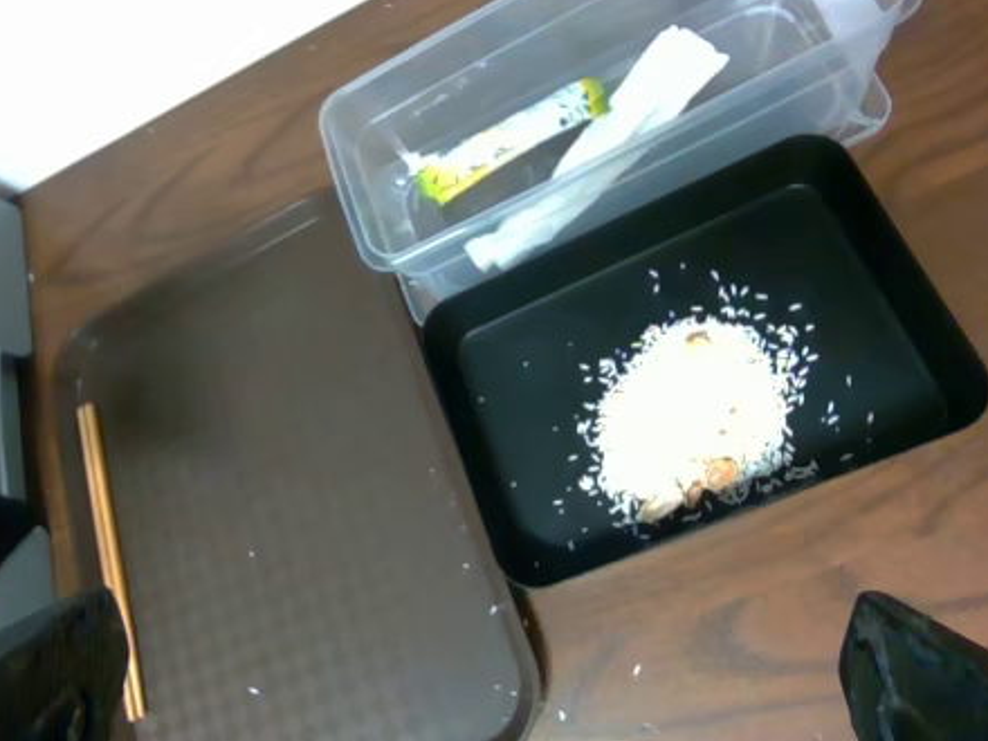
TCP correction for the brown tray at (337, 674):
0.088 m to the left, then 0.287 m down
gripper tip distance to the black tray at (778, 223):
0.419 m
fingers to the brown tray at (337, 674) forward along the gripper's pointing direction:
0.272 m
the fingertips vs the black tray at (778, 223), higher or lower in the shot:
lower
